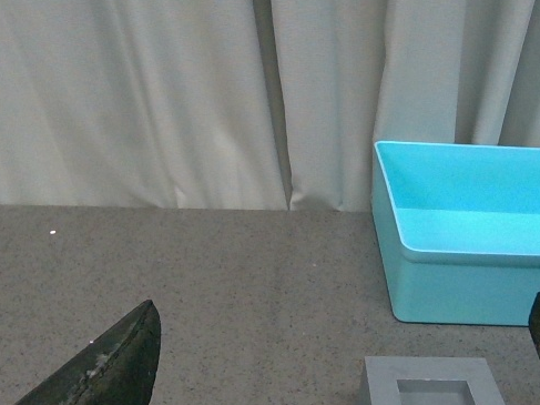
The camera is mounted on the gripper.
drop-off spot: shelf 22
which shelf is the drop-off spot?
shelf 22
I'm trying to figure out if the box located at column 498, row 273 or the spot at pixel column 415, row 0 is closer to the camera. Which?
box located at column 498, row 273
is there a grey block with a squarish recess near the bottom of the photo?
yes, there is
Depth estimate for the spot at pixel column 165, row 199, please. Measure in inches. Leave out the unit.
25.2
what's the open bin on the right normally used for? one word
storage
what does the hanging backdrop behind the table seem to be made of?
pale fabric
